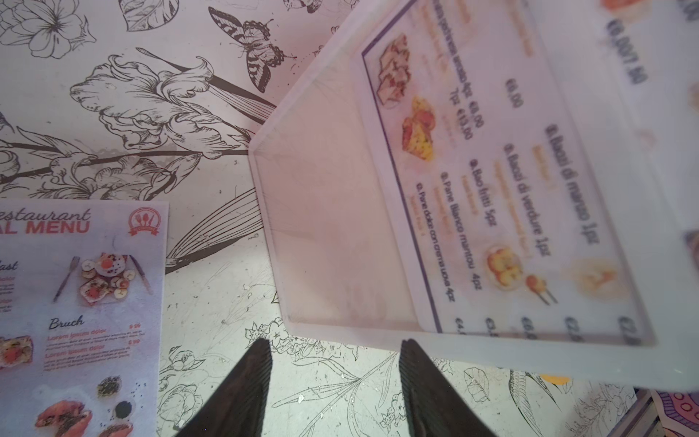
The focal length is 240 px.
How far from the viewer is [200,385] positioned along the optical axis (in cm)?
18.5

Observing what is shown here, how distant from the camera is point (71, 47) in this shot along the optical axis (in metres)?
0.197

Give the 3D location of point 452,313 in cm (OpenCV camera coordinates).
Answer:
(4.9, 4.0, 10.5)

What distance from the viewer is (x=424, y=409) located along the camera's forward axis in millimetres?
74

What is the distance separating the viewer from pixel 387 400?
244mm

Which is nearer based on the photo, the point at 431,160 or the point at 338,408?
the point at 431,160

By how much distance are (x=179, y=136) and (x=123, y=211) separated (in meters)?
0.072

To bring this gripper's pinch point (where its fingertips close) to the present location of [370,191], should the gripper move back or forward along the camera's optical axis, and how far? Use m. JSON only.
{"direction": "forward", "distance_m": 0.037}

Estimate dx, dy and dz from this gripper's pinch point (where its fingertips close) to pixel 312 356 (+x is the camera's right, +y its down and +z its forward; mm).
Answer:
(-23, 71, 128)

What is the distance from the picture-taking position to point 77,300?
0.548 feet

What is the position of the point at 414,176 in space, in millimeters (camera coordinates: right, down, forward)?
(35, -16, 112)

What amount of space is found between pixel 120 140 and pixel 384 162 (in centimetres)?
21.4

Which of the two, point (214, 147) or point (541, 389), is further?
point (541, 389)

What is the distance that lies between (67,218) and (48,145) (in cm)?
5.3

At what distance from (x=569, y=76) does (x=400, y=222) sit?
2.91 inches

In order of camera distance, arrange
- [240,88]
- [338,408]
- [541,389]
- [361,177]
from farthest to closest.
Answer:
[541,389] → [240,88] → [338,408] → [361,177]

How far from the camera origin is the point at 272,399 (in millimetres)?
203

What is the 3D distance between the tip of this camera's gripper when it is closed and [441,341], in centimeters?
4.9

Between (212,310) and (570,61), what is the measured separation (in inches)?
9.49

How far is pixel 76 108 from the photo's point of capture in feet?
0.623

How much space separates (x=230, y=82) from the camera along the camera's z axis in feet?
0.810

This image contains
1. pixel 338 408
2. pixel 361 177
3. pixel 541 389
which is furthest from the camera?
pixel 541 389

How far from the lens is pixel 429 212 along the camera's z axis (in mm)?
109

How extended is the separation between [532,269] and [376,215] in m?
0.069

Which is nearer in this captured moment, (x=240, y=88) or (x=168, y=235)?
(x=168, y=235)

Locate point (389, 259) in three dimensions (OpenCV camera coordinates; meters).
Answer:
(0.027, 0.022, 0.127)

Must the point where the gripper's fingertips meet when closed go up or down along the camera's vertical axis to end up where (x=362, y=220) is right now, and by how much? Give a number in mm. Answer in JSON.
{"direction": "up", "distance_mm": 47}
